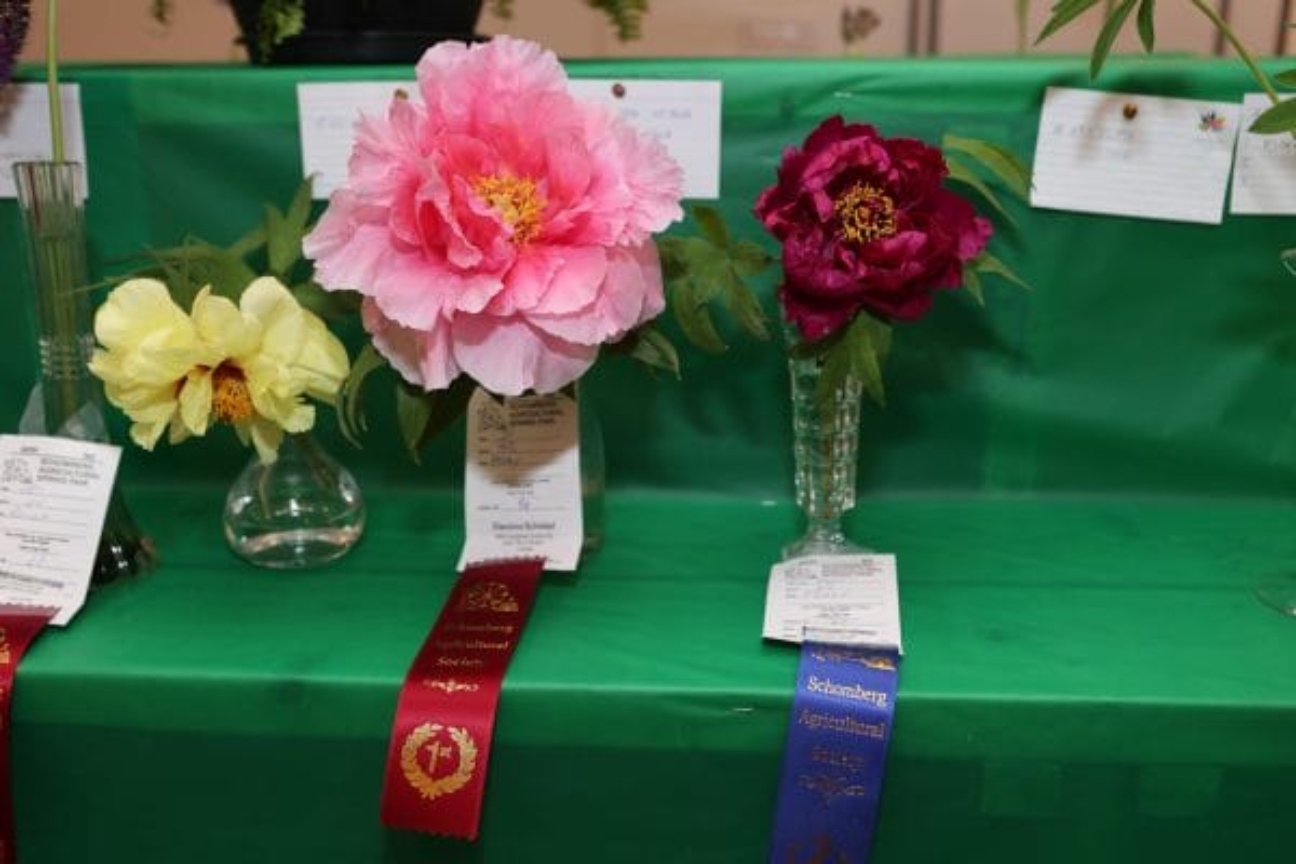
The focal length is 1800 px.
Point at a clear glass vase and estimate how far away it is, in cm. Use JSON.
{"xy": [70, 344], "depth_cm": 102.7}
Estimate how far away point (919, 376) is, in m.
1.156
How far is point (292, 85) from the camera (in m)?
1.110
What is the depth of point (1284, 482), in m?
1.169
